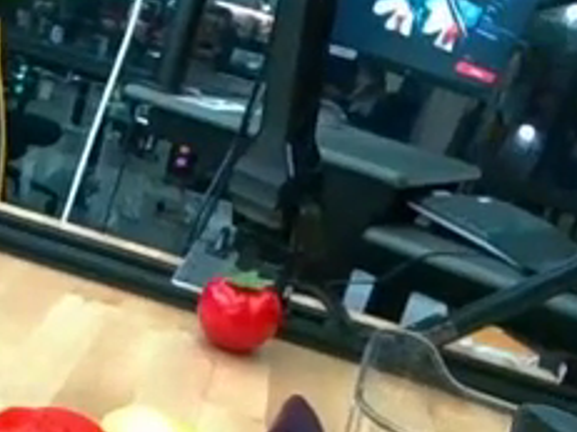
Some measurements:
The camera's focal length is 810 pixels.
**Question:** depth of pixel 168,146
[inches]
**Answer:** 49.7 in.

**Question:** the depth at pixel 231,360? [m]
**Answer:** That's 0.665 m.

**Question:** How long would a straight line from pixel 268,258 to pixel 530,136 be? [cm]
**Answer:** Roughly 323.4 cm in a straight line.

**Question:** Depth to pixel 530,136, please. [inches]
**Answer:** It's about 149.3 in away.

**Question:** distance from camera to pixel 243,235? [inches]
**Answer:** Maybe 29.6 in.

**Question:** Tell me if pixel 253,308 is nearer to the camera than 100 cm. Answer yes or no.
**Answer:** yes

